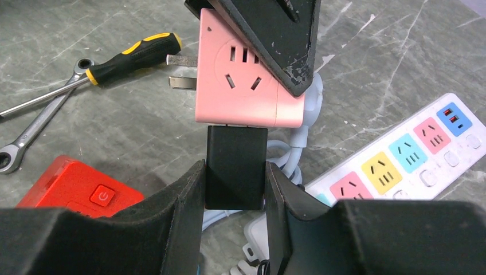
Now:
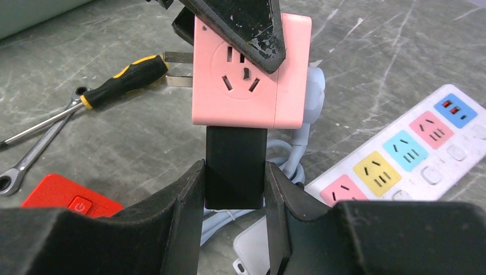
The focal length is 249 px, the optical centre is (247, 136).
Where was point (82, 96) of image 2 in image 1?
[87, 71]
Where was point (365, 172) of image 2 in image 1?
[371, 171]
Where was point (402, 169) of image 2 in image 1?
[404, 170]
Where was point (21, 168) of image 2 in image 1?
[20, 144]
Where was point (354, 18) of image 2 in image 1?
[367, 14]
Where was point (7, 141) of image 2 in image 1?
[2, 113]
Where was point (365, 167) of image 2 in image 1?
[371, 166]
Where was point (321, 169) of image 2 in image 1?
[329, 165]
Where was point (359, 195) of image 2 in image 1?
[365, 192]
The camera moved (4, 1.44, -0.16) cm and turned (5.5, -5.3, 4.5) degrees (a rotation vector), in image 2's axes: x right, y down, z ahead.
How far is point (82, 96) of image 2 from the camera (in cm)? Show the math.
Match in image 1: (87, 71)
Lens distortion: small
With the camera's turn undone = (87, 71) rotated by (-5.5, 5.3, -4.5) degrees = (117, 110)
Parallax in x = 117 - 82 = 35 px
Pixels from centre = 117 - 247 = -130 px
Depth = (focal length * move right - pixels from centre * move ahead) / parallax = (249 * 4 - (-130) * (-0.16)) / 35 = (996 - 20.8) / 35 = 975.2 / 35 = 27.9 cm
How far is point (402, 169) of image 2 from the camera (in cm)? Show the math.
Match in image 1: (404, 170)
Lens distortion: small
With the camera's turn undone = (404, 170) rotated by (-5.5, 5.3, -4.5) degrees = (445, 183)
Parallax in x = 445 - 402 = 43 px
Pixels from centre = 445 - 247 = 198 px
Depth = (focal length * move right - pixels from centre * move ahead) / parallax = (249 * 4 - 198 * (-0.16)) / 43 = (996 - (-31.68)) / 43 = 1027.68 / 43 = 23.9 cm
